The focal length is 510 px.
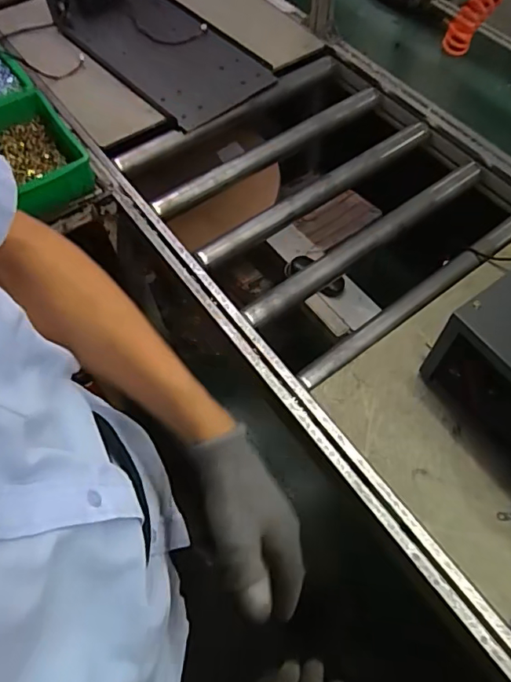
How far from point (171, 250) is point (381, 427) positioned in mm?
455

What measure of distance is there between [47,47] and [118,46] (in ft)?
0.552

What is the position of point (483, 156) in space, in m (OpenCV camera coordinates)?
(0.473, -0.384, 1.006)

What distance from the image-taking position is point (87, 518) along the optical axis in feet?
1.045

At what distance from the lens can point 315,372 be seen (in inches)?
31.06

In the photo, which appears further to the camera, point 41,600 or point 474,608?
point 474,608

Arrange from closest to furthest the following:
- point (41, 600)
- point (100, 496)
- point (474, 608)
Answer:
point (41, 600) → point (100, 496) → point (474, 608)

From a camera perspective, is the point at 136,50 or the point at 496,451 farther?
the point at 136,50

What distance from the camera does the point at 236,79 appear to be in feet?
3.590

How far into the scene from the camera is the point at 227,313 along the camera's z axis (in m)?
0.820

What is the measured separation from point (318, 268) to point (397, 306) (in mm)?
150

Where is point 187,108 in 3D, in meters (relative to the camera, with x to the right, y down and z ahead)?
(-0.139, -0.489, 1.035)

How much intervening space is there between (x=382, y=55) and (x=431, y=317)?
0.764 meters

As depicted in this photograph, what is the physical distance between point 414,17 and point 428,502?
118.2cm

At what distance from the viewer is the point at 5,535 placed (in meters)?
0.268

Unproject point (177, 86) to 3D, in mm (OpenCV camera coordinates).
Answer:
(-162, -540, 1043)

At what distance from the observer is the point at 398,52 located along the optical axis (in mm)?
1157

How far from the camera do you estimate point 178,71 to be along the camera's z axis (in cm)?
111.1

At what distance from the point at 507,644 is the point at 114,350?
1.861 feet

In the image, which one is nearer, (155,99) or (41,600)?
(41,600)

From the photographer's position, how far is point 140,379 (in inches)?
16.67

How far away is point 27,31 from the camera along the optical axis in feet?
3.817

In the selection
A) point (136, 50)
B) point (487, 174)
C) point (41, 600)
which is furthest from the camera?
point (136, 50)
